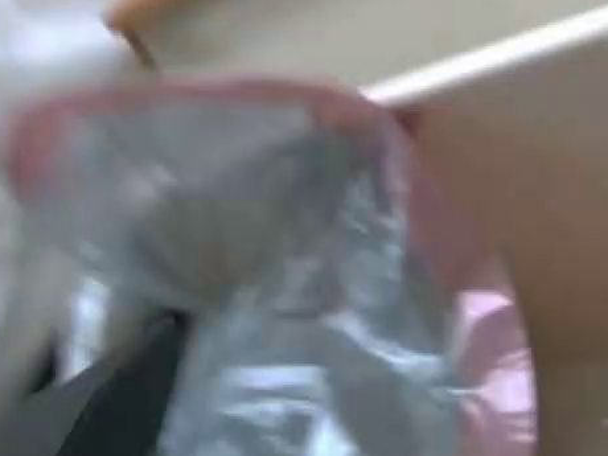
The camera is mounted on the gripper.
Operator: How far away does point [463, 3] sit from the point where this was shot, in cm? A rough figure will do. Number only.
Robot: 38
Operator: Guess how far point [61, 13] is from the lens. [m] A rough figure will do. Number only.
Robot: 0.60
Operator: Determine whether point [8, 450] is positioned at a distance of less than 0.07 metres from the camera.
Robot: no
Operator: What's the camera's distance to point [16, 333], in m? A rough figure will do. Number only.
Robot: 0.49
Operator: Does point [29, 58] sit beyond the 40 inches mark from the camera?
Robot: no
